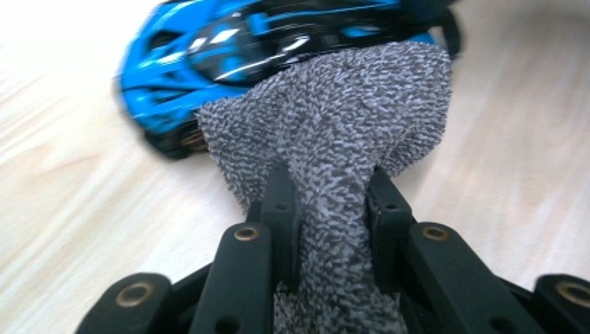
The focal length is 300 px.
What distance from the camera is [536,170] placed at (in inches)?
5.81

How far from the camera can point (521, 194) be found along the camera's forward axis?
0.465ft

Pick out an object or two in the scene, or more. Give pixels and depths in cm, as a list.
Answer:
- grey speckled cloth (334,139): 7.8 cm

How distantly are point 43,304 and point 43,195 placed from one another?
43 millimetres

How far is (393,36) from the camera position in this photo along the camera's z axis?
0.445ft

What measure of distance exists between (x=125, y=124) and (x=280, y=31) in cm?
8.3

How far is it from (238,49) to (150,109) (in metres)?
0.04

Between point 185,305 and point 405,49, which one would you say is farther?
point 405,49

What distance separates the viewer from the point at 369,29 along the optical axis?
134mm

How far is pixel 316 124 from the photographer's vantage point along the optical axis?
0.267 feet

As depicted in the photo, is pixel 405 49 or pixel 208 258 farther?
pixel 208 258

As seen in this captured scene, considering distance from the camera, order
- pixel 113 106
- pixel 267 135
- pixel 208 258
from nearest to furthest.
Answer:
pixel 267 135 < pixel 208 258 < pixel 113 106

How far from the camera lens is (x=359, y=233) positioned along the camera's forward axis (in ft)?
0.23

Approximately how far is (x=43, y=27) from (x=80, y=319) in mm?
148

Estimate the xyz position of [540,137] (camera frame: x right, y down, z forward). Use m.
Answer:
(0.128, -0.016, 0.156)

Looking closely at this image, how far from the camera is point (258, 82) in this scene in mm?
124

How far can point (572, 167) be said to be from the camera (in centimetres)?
15.0

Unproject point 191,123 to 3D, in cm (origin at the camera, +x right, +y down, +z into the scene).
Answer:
(-4.2, -1.8, 12.2)
